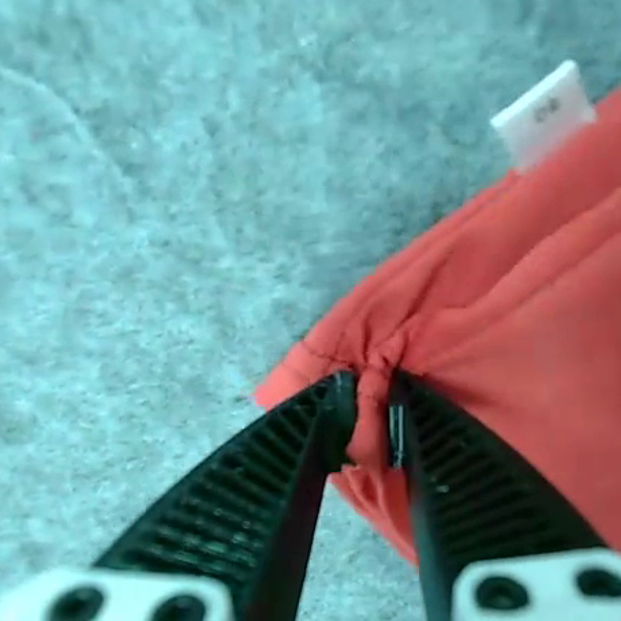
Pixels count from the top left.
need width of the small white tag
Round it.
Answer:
1 cm
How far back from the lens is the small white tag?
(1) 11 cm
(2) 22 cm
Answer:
1
